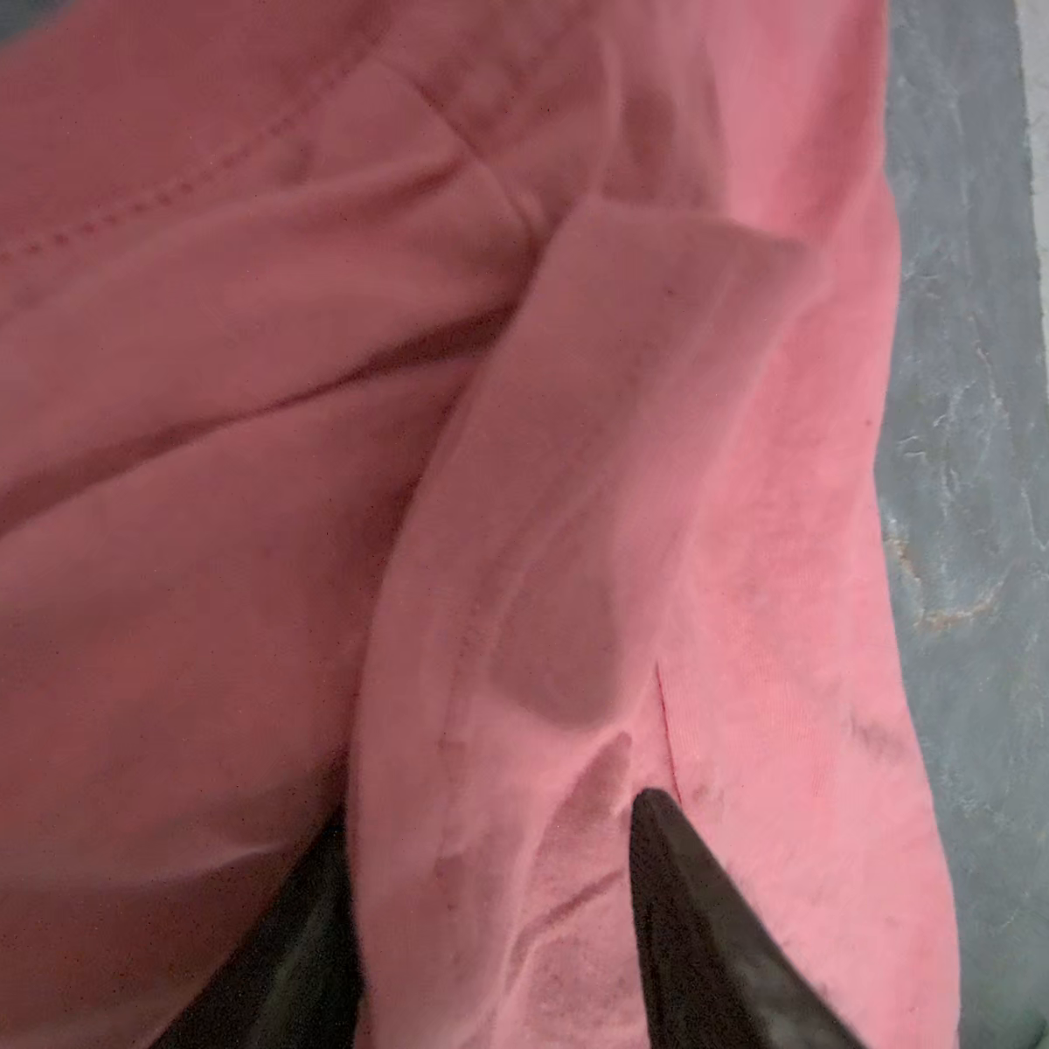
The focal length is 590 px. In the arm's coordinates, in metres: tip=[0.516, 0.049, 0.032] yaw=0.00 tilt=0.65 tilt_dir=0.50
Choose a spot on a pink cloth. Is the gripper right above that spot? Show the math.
Pink cloth: pixel (273, 384)
Spot straight below the gripper: (460, 797)
Error right in the picture ≈ -0.027 m
Error up in the picture ≈ 0.067 m
Picture right, in the arm's axes = (cos(yaw), sin(yaw)) = (cos(0.00), sin(0.00)) = (1.000, 0.000)
Picture up, in the arm's axes = (-sin(yaw), cos(yaw)) = (0.000, 1.000)
Move = error right × picture right + error up × picture up = -0.027 × (1.000, 0.000) + 0.067 × (0.000, 1.000) = (-0.027, 0.067) m
New position = tip + move = (0.516, 0.049) + (-0.027, 0.067) = (0.489, 0.116) m
Length of the move = √((-0.027)² + 0.067²) = 0.072 m
Lined up (within 0.02 m)? 0.072 ≥ 0.02, so no
